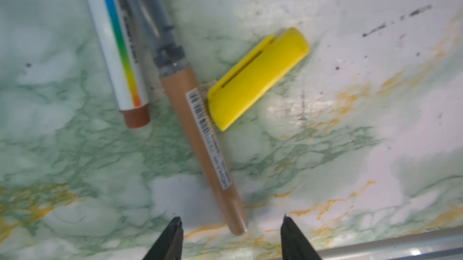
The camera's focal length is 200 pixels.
Q: Which half of the photo could you skip when looking for the redder brown cap @ [138, 119], right or left?
Options: right | left
A: right
Q: If the left and right halves of the photo were swapped, would the redder brown cap @ [138, 119] end up in the right half?
Options: yes | no
A: yes
